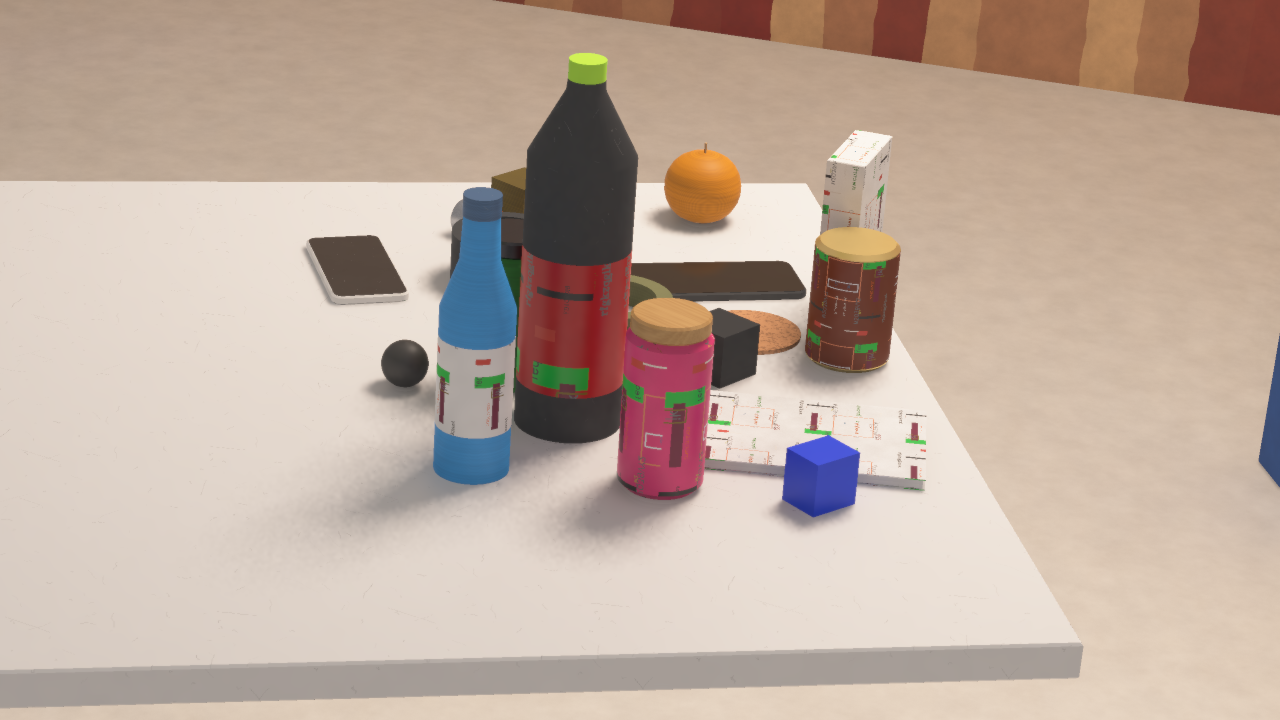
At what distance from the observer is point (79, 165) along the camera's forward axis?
15.982 ft

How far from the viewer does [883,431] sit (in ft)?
7.636

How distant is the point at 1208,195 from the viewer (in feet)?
16.710

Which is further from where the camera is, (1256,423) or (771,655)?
(1256,423)

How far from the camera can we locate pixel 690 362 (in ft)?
7.084

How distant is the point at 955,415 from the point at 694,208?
1.500 meters

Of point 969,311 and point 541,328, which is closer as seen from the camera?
point 541,328

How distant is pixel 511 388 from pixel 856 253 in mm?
371

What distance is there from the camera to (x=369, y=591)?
2.045 metres

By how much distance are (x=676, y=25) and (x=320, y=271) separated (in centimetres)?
332.4

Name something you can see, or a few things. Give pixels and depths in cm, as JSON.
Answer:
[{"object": "phone", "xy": [725, 280], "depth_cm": 261.0}, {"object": "jar", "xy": [665, 398], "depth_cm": 216.7}]

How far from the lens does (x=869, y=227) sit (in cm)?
252.2

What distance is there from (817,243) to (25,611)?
787 millimetres

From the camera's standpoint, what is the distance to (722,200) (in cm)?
272.9

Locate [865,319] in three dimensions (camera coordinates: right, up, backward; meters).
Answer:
(0.193, 0.035, -2.432)

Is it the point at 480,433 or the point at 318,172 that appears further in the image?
the point at 318,172

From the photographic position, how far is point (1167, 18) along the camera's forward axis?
5.530 metres

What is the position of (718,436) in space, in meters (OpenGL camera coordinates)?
(0.064, -0.062, -2.299)
